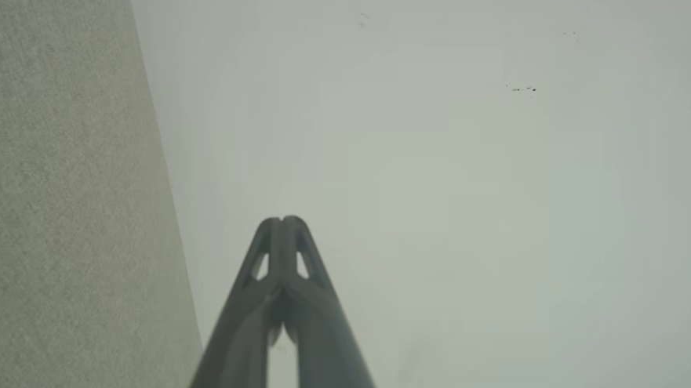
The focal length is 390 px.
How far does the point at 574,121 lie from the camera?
26.34 inches

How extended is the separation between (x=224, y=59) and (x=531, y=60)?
0.450 metres

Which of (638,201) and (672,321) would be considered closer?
(638,201)

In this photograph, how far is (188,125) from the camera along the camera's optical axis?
0.587 meters

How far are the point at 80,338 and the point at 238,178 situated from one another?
444 mm

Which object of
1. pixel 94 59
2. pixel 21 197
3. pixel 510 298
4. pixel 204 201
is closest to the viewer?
pixel 21 197

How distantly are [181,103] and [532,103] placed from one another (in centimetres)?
54.6

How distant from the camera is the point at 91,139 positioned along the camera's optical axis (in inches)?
9.56

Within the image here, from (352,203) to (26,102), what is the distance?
1.841 feet

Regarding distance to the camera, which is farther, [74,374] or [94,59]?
[94,59]

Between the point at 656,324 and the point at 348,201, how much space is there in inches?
33.03

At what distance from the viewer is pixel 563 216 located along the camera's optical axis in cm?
77.7

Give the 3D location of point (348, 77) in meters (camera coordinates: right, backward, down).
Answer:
(0.002, -0.582, -0.174)

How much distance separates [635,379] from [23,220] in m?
1.337

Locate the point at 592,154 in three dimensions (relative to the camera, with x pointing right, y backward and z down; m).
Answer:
(0.416, -0.707, -0.068)

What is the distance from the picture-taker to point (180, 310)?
0.436 m

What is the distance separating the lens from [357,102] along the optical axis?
0.606m

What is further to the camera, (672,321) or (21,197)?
(672,321)

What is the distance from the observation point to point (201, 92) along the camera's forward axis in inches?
22.14

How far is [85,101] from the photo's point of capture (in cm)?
23.7

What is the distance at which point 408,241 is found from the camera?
2.526 feet

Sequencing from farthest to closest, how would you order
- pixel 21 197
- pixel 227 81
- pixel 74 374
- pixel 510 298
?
pixel 510 298 > pixel 227 81 > pixel 74 374 > pixel 21 197

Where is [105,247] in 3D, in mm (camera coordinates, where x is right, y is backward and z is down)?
(-171, -255, 38)
